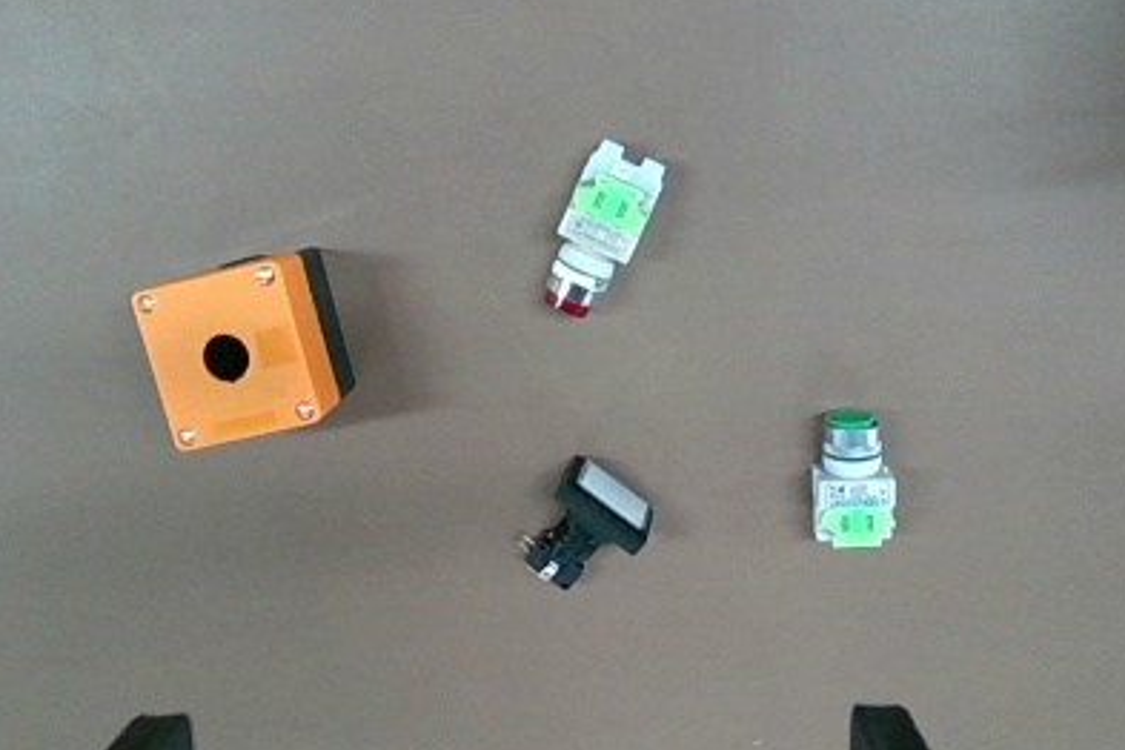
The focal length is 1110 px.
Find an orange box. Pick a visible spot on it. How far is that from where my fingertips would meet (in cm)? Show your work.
Where the fingertips would meet: at (531, 735), depth ≈ 16.4 cm
Orange box: at (244, 344), depth ≈ 50.3 cm
Forward = object depth - fingertip depth = 50.3 - 16.4 = 33.9 cm
Right of the fingertips ≈ -15.2 cm
Down from the fingertips ≈ -4.9 cm
Distance = sqrt(forward^2 + right^2 + down^2) = sqrt(33.9^2 + (-15.2)^2 + (-4.9)^2) = 37.5 cm
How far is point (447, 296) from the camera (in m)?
0.557
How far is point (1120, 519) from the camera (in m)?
0.562
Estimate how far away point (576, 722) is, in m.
0.595
